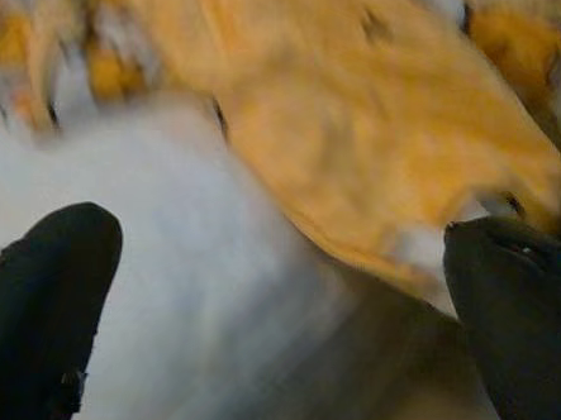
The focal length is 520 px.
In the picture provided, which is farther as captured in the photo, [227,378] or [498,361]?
[227,378]

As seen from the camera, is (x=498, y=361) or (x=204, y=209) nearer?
(x=498, y=361)

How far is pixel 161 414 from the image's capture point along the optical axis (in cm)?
37.4

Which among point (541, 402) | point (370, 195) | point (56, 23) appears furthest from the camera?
point (56, 23)

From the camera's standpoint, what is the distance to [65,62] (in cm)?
45.1

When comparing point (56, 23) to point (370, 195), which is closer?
point (370, 195)

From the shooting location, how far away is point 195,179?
427mm

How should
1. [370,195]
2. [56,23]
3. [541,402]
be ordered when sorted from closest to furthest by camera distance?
[541,402], [370,195], [56,23]

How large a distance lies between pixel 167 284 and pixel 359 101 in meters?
0.215

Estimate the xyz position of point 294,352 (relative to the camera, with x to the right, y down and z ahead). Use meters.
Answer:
(0.011, 0.123, 0.451)

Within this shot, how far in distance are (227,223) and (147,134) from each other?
115 millimetres

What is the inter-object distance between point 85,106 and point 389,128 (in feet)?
0.910

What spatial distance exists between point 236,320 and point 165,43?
0.846 feet

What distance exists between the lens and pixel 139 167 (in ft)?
1.428

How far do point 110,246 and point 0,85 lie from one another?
51.0 cm

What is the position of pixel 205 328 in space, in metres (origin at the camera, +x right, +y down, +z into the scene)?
(-0.058, 0.091, 0.394)

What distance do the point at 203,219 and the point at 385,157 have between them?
15.4cm

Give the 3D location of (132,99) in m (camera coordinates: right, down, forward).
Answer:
(-0.140, -0.105, 0.471)

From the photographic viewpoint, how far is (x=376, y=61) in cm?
43.4

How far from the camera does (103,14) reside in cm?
48.6

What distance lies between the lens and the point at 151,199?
1.375 feet

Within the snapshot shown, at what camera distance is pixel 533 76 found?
48.1 centimetres

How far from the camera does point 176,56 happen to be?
17.93 inches
